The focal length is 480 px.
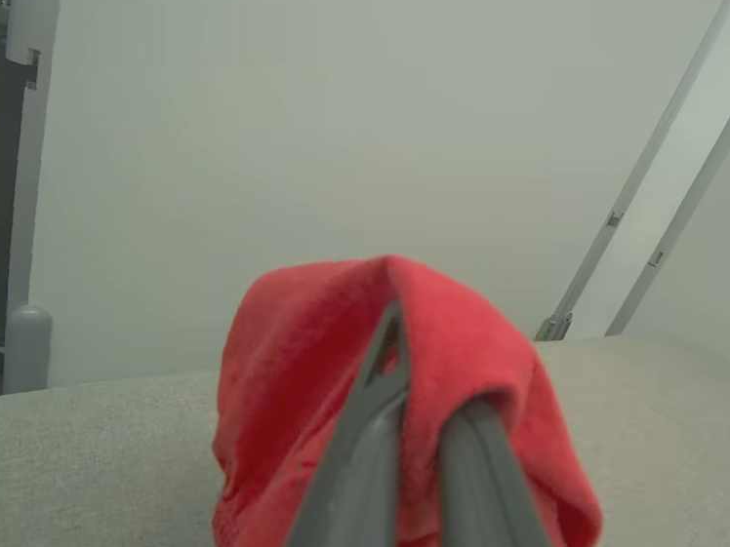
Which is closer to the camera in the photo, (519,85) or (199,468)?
(199,468)

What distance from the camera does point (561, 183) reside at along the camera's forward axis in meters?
0.892

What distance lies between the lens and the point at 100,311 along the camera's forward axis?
575mm

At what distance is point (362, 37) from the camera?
56.7cm

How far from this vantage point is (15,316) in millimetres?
530

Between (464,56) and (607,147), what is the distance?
44.1cm

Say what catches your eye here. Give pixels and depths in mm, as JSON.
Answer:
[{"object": "seat", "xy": [46, 487], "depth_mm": 260}]

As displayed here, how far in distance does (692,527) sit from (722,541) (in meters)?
0.027

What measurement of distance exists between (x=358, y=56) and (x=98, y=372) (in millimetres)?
493

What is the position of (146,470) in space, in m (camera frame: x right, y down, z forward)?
(-0.122, 0.111, 0.279)

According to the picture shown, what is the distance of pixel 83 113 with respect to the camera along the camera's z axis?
1.554 feet

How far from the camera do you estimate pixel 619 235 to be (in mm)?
1088

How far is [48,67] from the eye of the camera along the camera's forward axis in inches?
17.51

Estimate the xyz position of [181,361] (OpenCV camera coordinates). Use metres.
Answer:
(-0.242, 0.117, 0.660)

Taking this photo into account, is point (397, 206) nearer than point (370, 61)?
No

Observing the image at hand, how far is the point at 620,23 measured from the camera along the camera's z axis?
76.4 centimetres

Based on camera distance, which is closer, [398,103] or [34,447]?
[34,447]

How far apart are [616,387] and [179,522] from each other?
0.472 meters
